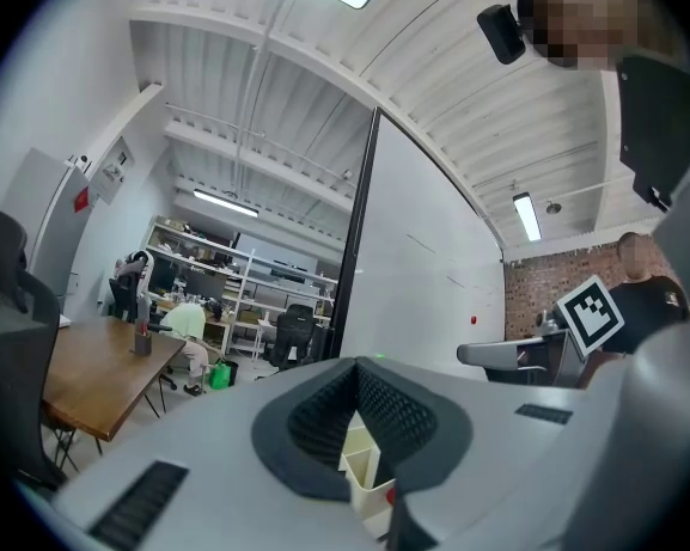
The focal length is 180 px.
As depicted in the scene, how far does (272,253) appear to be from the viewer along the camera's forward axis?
4.912 meters

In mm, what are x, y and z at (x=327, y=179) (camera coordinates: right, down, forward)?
(-308, -1569, 2733)

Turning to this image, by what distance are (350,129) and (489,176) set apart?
1.979 m

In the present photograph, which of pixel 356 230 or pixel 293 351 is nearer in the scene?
pixel 356 230

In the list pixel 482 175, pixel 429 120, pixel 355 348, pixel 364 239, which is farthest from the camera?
pixel 482 175

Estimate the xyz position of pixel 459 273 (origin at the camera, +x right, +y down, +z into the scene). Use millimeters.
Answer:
(407, -5, 571)

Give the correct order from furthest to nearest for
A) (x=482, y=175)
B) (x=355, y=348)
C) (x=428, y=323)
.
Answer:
(x=482, y=175) > (x=428, y=323) > (x=355, y=348)

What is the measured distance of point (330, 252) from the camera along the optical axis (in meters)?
5.272

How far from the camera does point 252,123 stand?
5.790 feet

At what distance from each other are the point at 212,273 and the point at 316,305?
9.170ft

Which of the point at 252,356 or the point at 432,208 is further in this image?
the point at 252,356

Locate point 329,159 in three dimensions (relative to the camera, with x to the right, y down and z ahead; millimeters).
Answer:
(-238, -1648, 2282)

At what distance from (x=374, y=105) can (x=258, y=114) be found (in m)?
1.448

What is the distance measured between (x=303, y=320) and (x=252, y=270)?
10.318 ft

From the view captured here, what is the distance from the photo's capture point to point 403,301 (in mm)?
383

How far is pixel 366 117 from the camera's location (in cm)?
156.2

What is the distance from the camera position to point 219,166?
8.737 feet

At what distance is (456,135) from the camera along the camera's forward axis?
1489 mm

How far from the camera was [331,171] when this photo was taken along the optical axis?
8.230 feet

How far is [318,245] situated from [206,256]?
113.15 inches

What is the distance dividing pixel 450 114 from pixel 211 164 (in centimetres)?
384.0

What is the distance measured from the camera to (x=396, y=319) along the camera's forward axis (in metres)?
0.364

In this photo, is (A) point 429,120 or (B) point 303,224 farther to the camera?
(B) point 303,224
